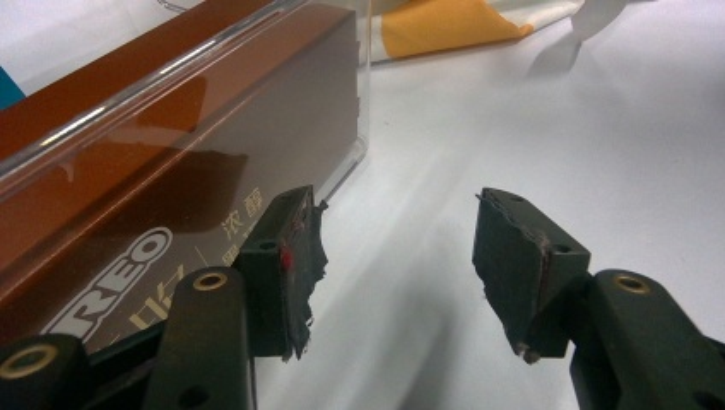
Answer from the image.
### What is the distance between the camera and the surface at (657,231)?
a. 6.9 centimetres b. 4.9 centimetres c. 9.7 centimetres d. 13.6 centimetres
d. 13.6 centimetres

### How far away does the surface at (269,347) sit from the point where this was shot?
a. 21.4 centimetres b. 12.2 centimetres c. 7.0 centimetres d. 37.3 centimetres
c. 7.0 centimetres

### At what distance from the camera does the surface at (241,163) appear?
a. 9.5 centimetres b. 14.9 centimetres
a. 9.5 centimetres

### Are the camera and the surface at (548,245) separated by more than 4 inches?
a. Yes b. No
b. No

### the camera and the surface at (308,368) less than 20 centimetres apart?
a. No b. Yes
b. Yes

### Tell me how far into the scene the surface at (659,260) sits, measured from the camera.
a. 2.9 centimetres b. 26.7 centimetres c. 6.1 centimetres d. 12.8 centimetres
d. 12.8 centimetres

